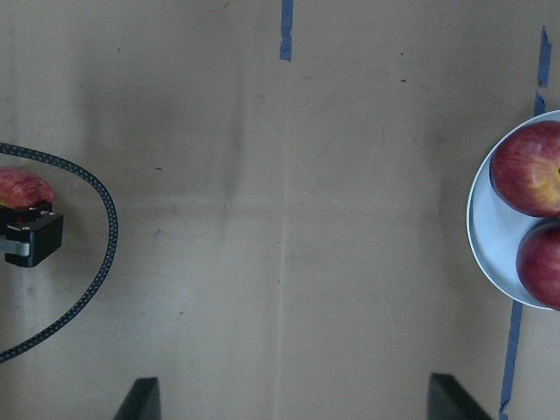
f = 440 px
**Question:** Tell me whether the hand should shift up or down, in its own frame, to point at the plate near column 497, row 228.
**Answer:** up

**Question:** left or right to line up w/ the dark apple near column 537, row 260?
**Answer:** right

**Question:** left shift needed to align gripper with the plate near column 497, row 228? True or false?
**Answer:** False.

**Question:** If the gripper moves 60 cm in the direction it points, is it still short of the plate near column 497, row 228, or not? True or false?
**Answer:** False.

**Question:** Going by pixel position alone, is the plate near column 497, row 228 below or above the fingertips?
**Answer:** Above.

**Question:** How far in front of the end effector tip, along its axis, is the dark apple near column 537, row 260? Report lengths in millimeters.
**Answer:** 223

